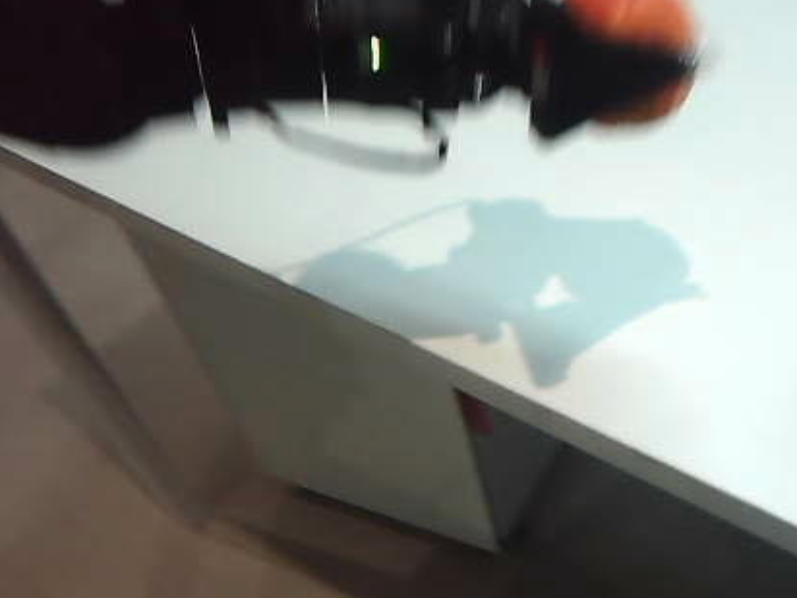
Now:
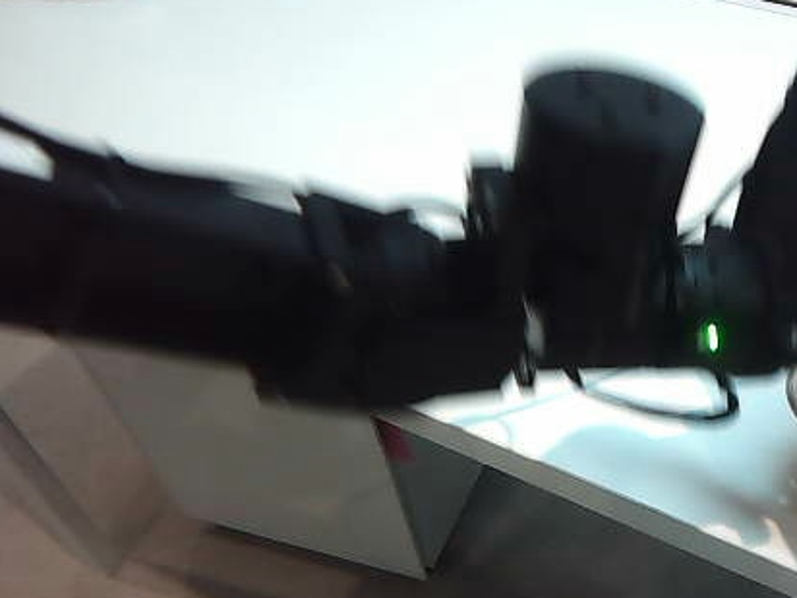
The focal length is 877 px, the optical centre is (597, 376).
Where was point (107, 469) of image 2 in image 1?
[199, 424]
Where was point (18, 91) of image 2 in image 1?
hidden
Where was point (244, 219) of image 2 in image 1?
moved
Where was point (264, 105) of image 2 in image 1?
hidden
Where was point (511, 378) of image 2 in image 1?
moved
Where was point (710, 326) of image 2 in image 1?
moved
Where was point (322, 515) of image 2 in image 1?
[400, 482]
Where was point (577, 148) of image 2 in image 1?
moved
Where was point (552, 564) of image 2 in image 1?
[624, 548]
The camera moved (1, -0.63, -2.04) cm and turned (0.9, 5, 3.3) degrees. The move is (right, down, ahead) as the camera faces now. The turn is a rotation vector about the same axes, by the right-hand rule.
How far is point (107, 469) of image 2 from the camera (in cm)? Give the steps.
Match in image 1: (199, 424)
Lens distortion: small
Without the rotation = (199, 424) rotated by (-0.9, -5, -3.3) degrees = (106, 466)
Parallax in y = 466 - 469 = -3 px, too small to triangulate
Estimated depth ≈ 137.1 cm
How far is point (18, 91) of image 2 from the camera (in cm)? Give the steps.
Match in image 1: hidden, so can't triangulate
Estimated depth ≈ 74.4 cm
